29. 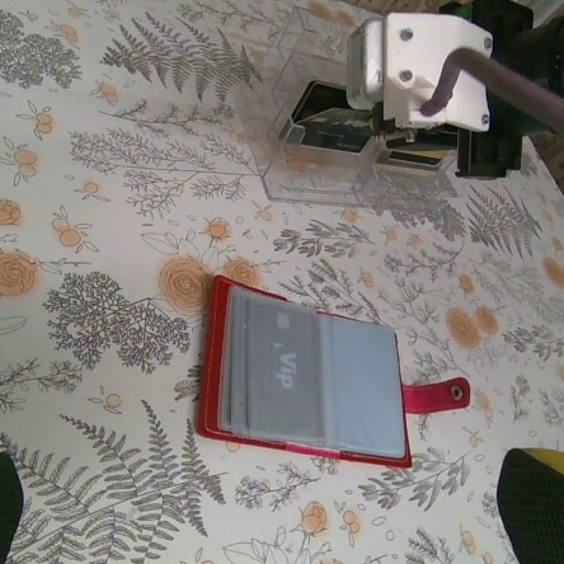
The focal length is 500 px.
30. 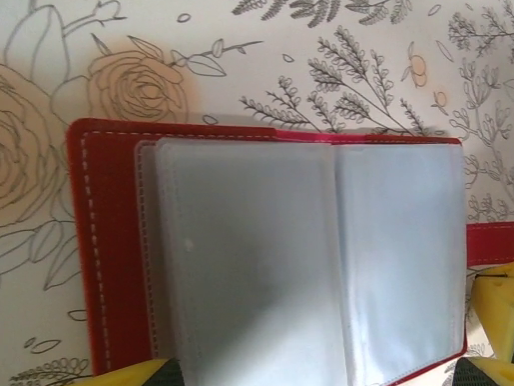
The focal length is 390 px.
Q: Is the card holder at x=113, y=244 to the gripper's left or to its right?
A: Left.
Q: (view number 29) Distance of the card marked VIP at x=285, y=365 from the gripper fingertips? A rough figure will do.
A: 23 centimeters.
